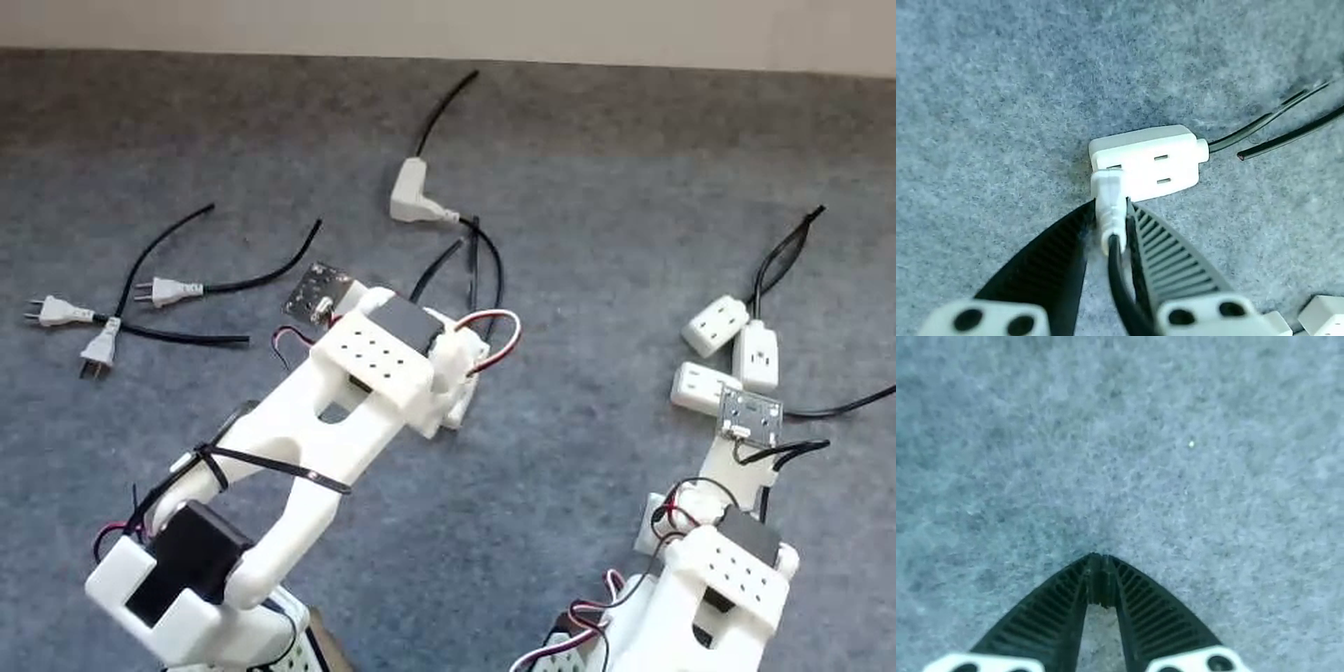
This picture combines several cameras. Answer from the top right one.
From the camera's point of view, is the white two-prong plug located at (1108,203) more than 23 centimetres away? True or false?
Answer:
false
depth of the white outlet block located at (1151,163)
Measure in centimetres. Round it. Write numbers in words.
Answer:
fifteen centimetres
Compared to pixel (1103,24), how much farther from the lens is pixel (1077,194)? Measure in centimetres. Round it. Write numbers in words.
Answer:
three centimetres
